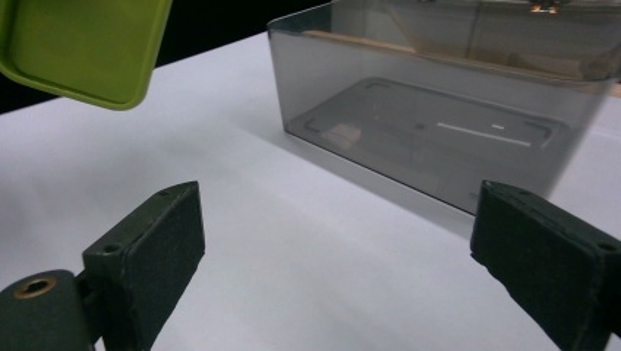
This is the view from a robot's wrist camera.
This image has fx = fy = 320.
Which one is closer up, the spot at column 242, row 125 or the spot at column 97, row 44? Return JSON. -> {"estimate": "spot at column 97, row 44"}
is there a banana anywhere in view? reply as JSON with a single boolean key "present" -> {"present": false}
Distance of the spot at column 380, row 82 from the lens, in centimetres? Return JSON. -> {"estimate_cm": 20.4}
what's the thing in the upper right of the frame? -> It's a see-through, grey-tinted plastic bin.
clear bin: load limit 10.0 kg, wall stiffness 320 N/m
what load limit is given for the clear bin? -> The clear bin's load limit is 10.0 kg.
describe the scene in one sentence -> Two dark gripper fingers reach over a white surface, with a transparent grey bin at the upper right and part of a green tray-like container at the upper left.
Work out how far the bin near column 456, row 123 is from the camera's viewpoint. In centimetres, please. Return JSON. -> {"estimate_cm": 18.3}
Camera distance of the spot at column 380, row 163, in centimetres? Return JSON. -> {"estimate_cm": 24.2}
